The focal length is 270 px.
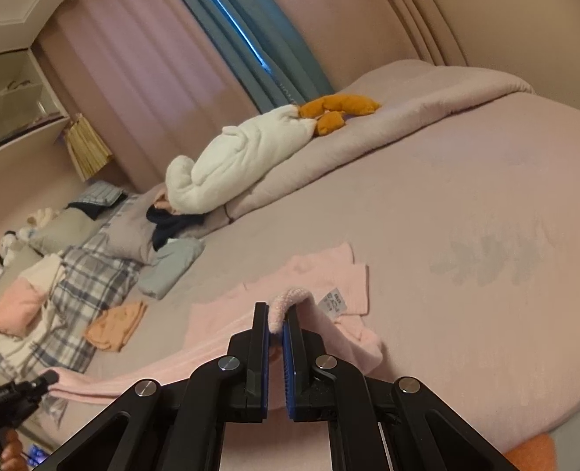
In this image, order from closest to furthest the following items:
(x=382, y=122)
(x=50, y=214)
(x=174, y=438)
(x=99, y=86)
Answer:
1. (x=174, y=438)
2. (x=382, y=122)
3. (x=50, y=214)
4. (x=99, y=86)

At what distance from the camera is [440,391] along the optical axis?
20.4 cm

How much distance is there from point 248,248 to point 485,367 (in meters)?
0.578

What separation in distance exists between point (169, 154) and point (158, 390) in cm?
177.7

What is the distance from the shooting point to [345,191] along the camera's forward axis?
63.5 cm

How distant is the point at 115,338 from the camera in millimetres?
624

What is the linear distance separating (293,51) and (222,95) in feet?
1.575

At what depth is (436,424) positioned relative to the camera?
0.051 metres

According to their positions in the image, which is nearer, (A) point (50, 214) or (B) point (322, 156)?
(B) point (322, 156)

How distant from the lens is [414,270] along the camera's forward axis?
348 millimetres

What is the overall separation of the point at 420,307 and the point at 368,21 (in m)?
1.529

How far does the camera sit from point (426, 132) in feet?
2.115

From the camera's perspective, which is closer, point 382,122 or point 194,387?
point 194,387

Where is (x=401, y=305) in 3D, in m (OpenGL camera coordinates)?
(0.143, -0.088, -0.317)

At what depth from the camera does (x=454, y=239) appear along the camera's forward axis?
34.3cm

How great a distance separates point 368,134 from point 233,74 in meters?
1.002

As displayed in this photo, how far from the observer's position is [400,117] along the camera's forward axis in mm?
660

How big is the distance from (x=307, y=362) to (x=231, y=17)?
1.617 metres

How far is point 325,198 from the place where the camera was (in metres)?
0.662

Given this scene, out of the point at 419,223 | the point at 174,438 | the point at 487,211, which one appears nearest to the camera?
the point at 174,438

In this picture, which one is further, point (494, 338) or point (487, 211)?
point (487, 211)

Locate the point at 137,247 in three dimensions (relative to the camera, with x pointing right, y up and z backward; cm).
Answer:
(-62.0, -4.7, -97.7)

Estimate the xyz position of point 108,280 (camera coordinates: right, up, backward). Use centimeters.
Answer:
(-69.0, -17.0, -85.4)
